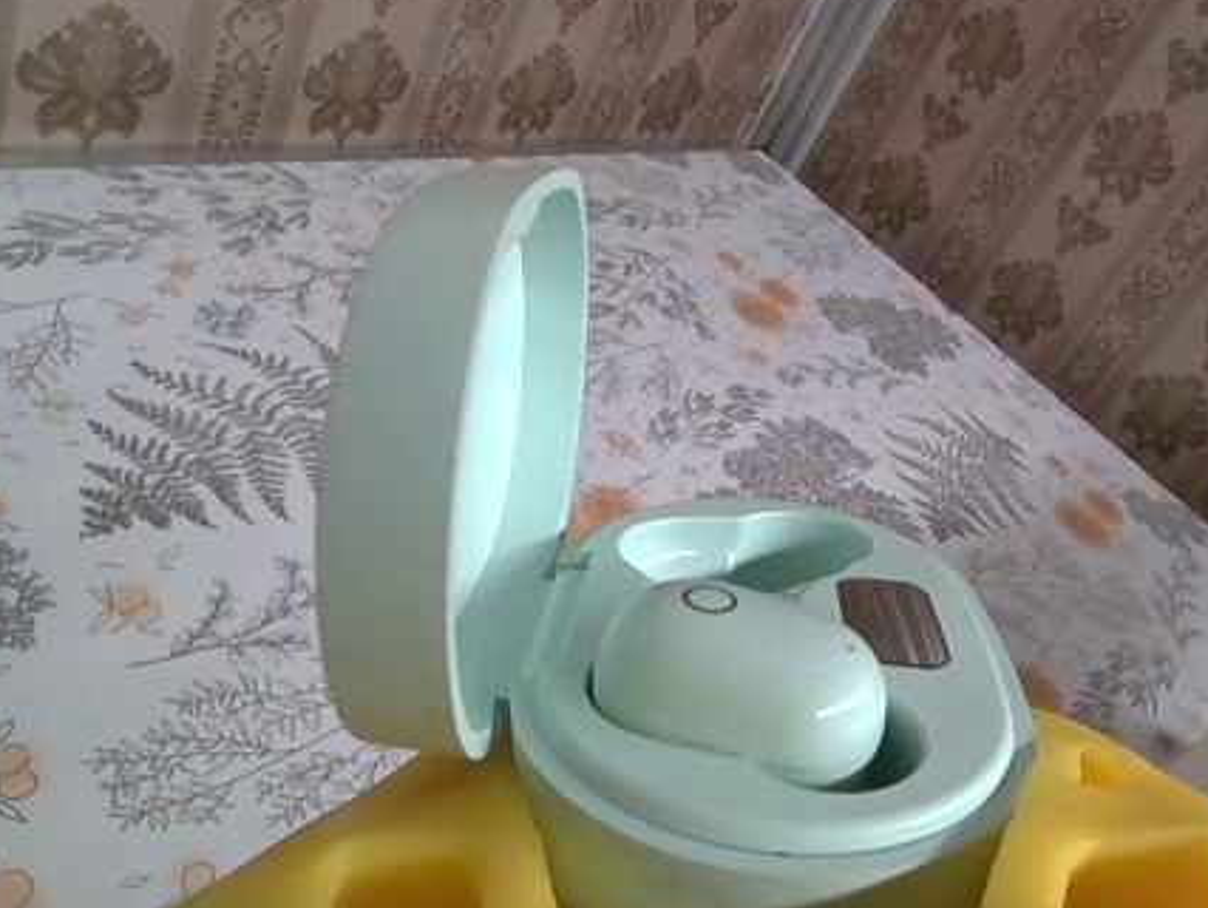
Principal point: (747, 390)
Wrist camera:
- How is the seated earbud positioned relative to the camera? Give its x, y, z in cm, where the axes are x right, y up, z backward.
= (-0.1, -1.9, -7.5)
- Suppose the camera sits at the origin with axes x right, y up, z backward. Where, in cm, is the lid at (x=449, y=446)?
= (-1.7, -0.3, -6.2)
